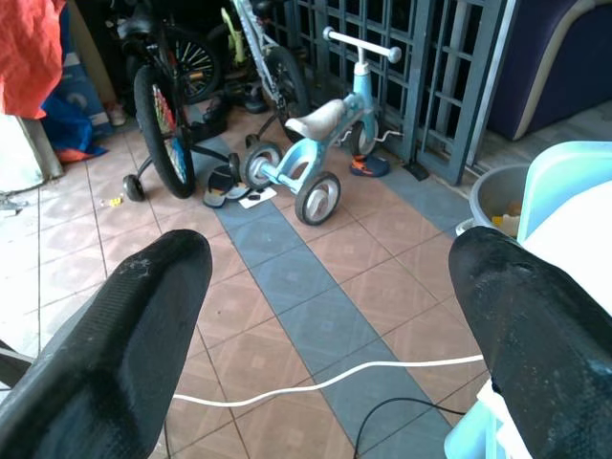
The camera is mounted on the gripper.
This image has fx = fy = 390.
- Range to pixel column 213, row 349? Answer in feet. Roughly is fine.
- 3 ft
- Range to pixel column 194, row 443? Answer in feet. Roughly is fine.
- 3 ft
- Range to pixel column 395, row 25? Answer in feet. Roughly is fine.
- 4 ft
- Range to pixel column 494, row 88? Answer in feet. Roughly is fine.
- 4 ft
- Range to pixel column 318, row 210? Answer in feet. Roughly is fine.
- 4 ft
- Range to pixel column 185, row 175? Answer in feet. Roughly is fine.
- 5 ft
